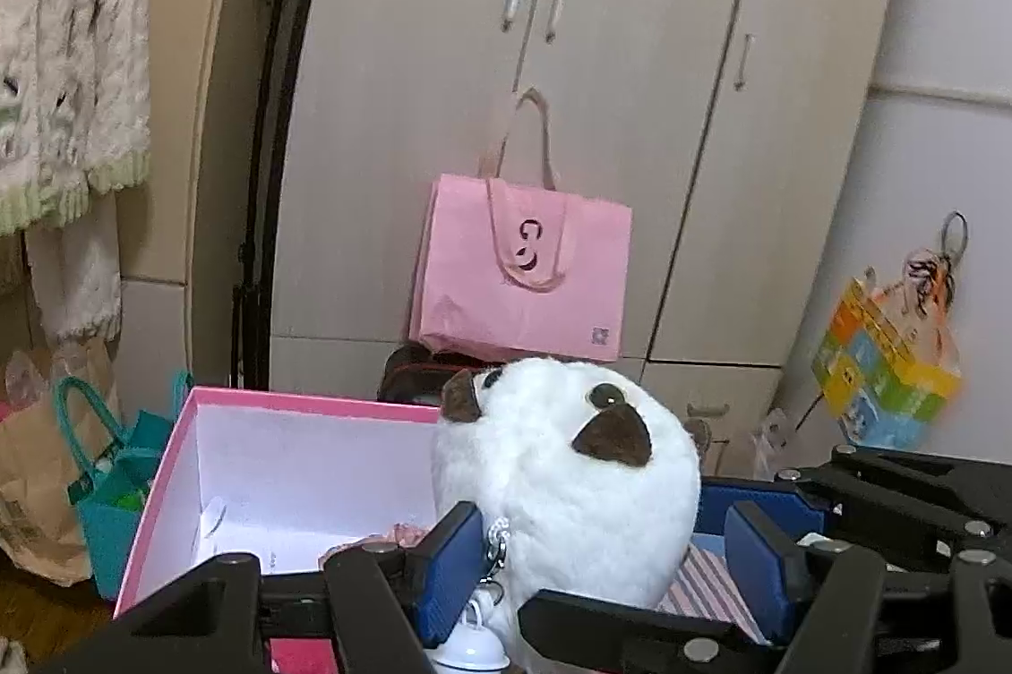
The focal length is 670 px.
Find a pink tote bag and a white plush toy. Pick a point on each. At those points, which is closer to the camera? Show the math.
Pink tote bag: at (522, 268), depth ≈ 99.9 cm
White plush toy: at (572, 455), depth ≈ 15.9 cm
Depths: 15.9 < 99.9
Closer: white plush toy
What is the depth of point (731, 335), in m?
1.34
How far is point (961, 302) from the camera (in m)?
0.98
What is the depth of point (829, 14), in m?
1.10
